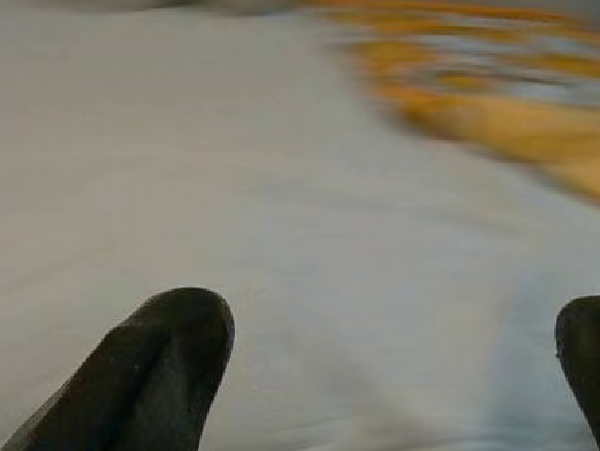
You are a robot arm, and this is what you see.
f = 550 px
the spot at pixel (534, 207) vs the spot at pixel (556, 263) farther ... The spot at pixel (534, 207).
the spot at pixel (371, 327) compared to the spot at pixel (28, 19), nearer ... The spot at pixel (371, 327).
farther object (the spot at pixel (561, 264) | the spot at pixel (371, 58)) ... The spot at pixel (371, 58).
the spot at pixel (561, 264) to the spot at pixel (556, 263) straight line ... 0.5 cm.
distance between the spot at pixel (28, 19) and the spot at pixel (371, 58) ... 63.2 cm.
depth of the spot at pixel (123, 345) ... 7.8 cm.
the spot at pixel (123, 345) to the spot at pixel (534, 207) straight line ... 51.3 cm.
